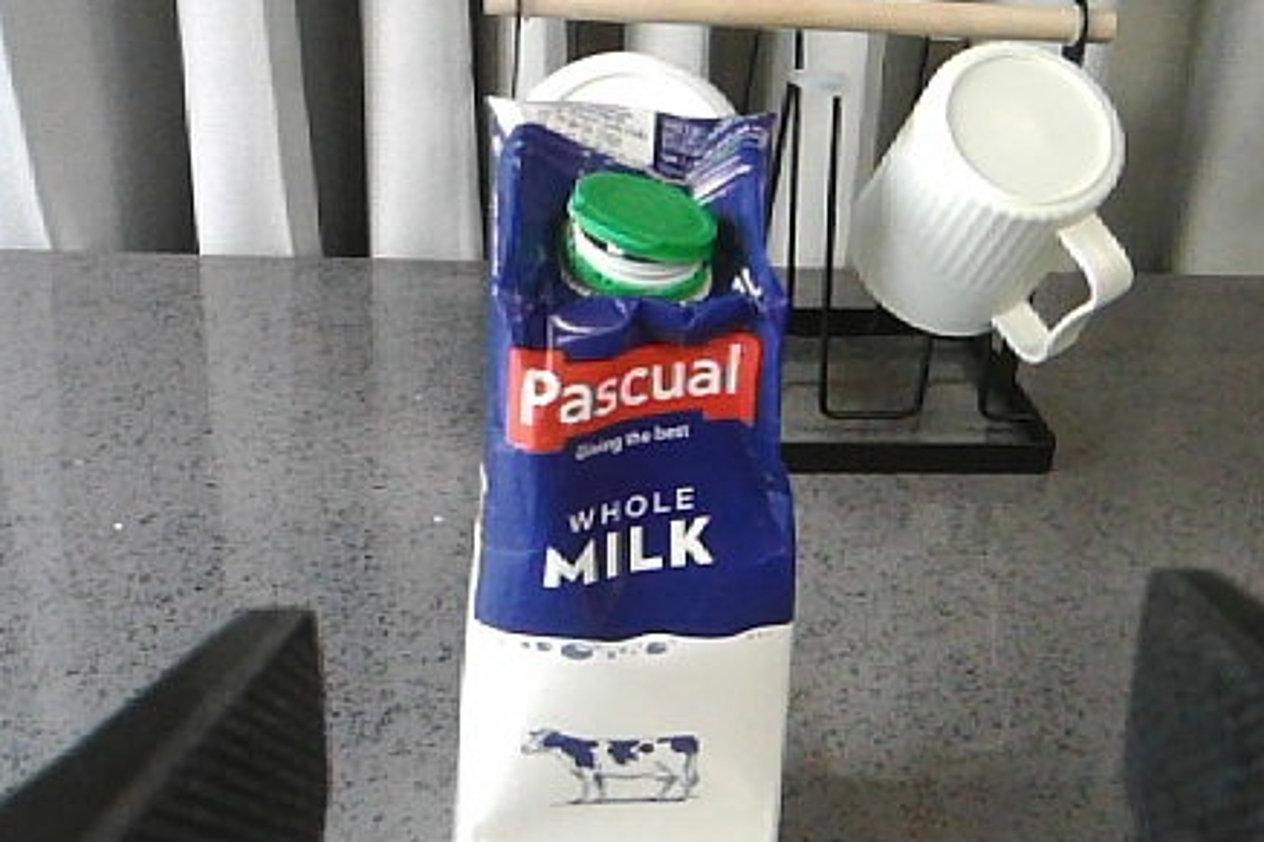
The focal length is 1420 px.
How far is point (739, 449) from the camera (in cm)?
29.4
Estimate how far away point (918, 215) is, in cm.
52.2
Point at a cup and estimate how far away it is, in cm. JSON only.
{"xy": [993, 183], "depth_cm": 49.6}
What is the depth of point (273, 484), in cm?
52.9
